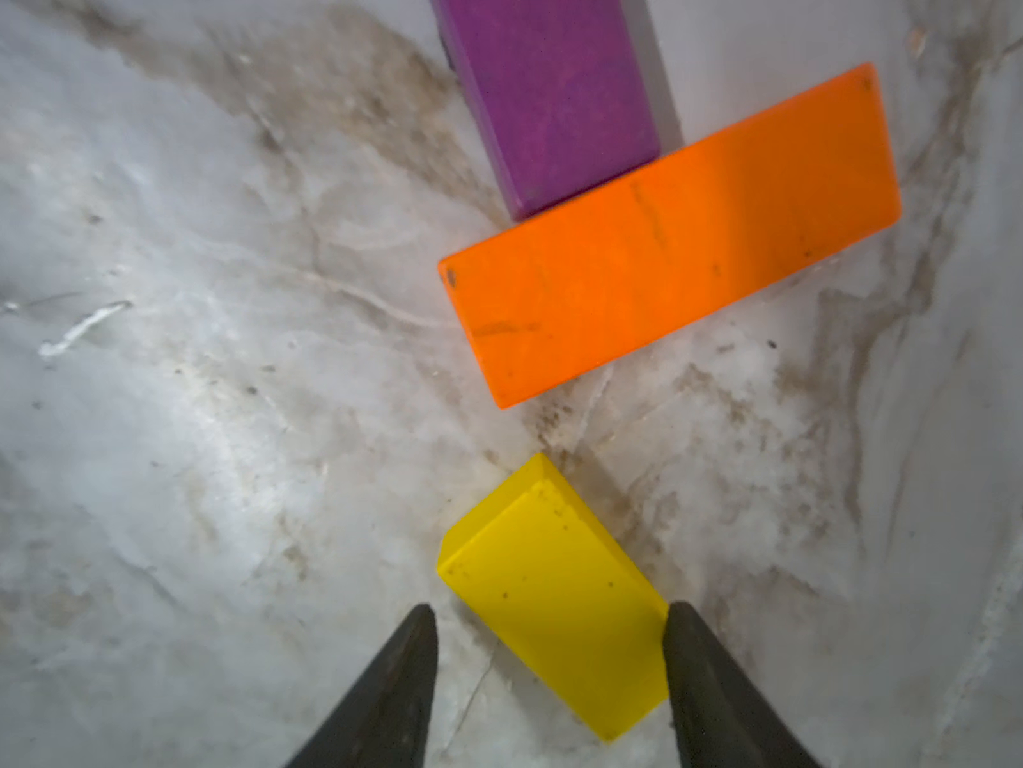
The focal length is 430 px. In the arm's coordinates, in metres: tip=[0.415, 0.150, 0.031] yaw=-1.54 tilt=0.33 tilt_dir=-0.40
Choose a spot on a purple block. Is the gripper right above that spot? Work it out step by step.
Purple block: pixel (554, 100)
Where the gripper would land: (556, 626)
Offset right in the image ≈ -0.002 m
Offset up in the image ≈ 0.098 m
Image right, in the arm's axes = (cos(yaw), sin(yaw)) = (cos(-1.54), sin(-1.54)) = (0.031, -1.000)
Image up, in the arm's axes = (-sin(yaw), cos(yaw)) = (1.000, 0.031)
Move = offset right · image right + offset up · image up = -0.002 · (0.031, -1.000) + 0.098 · (1.000, 0.031) = (0.098, 0.005) m
New position = tip + move = (0.415, 0.150) + (0.098, 0.005) = (0.513, 0.155) m
Length of the move = √(0.098² + 0.005²) = 0.098 m
Lined up (within 0.02 m)? 0.098 ≥ 0.02, so no
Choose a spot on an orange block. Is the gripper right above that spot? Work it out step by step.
Orange block: pixel (672, 232)
Where the gripper would land: (556, 626)
Offset right in the image ≈ 0.020 m
Offset up in the image ≈ 0.078 m
Image right, in the arm's axes = (cos(yaw), sin(yaw)) = (cos(-1.54), sin(-1.54)) = (0.031, -1.000)
Image up, in the arm's axes = (-sin(yaw), cos(yaw)) = (1.000, 0.031)
Move = offset right · image right + offset up · image up = 0.020 · (0.031, -1.000) + 0.078 · (1.000, 0.031) = (0.079, -0.018) m
New position = tip + move = (0.415, 0.150) + (0.079, -0.018) = (0.494, 0.132) m
Length of the move = √(0.079² + (-0.018)²) = 0.081 m
Lined up (within 0.02 m)? 0.081 ≥ 0.02, so no
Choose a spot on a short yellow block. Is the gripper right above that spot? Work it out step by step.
Short yellow block: pixel (560, 593)
Where the gripper would land: (556, 626)
Offset right in the image ≈ 0.000 m
Offset up in the image ≈ 0.011 m
Image right, in the arm's axes = (cos(yaw), sin(yaw)) = (cos(-1.54), sin(-1.54)) = (0.031, -1.000)
Image up, in the arm's axes = (-sin(yaw), cos(yaw)) = (1.000, 0.031)
Move = offset right · image right + offset up · image up = 0.000 · (0.031, -1.000) + 0.011 · (1.000, 0.031) = (0.011, 0.000) m
New position = tip + move = (0.415, 0.150) + (0.011, 0.000) = (0.426, 0.150) m
Length of the move = √(0.011² + 0.000²) = 0.011 m
Lined up (within 0.02 m)? 0.011 < 0.02, so yes
